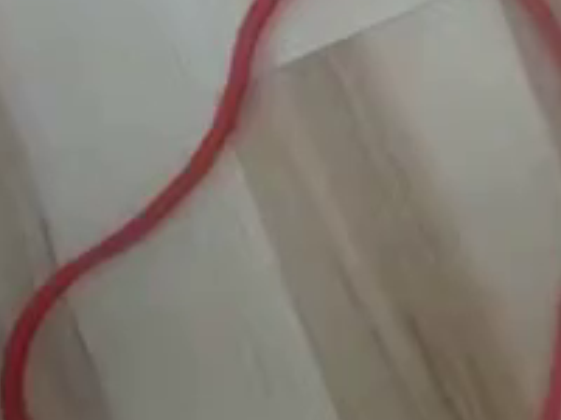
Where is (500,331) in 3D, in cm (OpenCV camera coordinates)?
(3.1, 1.7, 12.6)

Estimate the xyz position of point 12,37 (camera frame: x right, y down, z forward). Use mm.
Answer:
(-39, -25, 152)

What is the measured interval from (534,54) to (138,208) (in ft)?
0.21

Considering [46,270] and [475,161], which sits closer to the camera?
[475,161]

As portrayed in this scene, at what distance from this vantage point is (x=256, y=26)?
13.9 cm

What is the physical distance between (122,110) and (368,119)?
0.124ft

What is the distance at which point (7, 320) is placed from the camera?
151mm

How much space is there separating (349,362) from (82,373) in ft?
0.14

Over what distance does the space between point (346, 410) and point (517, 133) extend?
4.7cm

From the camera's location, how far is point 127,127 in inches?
5.74

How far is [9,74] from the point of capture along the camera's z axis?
0.15 meters

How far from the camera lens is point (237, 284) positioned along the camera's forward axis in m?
0.14

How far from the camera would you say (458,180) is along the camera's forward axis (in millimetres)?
129

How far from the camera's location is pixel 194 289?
5.55 inches

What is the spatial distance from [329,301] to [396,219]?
0.051 feet

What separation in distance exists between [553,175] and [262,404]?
55 mm

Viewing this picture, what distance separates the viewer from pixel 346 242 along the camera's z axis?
0.13 m

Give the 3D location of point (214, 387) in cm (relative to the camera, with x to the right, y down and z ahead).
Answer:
(-0.9, 2.7, 13.9)

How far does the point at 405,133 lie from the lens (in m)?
0.13
